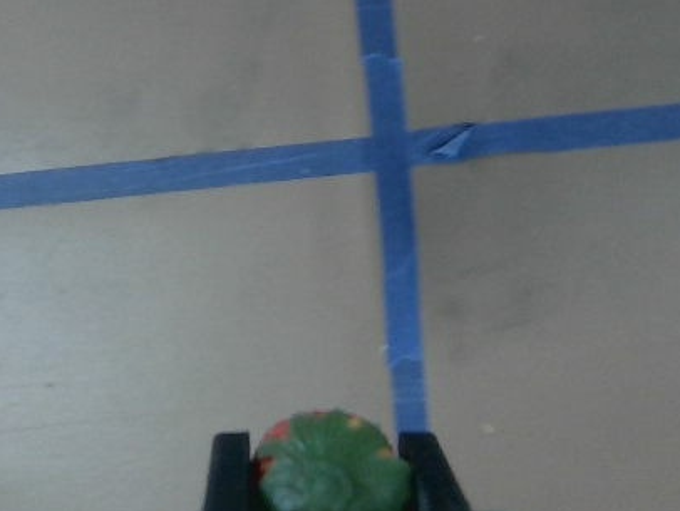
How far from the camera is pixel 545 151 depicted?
8.72 inches

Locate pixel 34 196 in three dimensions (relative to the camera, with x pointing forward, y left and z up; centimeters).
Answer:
(21.5, 8.7, 1.7)

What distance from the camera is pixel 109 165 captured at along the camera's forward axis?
21.4cm

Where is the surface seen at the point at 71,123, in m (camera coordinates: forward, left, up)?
(0.210, 0.075, 0.037)

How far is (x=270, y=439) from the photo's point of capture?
0.15 m

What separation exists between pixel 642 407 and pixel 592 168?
0.245 feet

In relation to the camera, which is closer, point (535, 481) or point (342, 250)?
point (342, 250)

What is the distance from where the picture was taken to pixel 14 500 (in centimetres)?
23.9

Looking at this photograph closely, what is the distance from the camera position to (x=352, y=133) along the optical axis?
8.52 inches

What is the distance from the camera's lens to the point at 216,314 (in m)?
0.23

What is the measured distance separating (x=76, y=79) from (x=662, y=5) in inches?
6.30

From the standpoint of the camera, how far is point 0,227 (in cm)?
21.6

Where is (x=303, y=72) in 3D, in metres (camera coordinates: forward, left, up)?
(0.211, 0.010, 0.050)

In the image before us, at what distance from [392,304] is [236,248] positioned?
0.05 m

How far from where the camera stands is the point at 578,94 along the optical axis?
218 millimetres

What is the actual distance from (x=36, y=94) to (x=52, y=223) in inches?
1.46

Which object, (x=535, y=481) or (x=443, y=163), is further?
(x=535, y=481)

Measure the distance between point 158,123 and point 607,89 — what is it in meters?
0.12

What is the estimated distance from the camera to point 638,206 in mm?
227

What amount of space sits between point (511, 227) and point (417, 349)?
0.04 meters

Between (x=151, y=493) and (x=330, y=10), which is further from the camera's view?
(x=151, y=493)
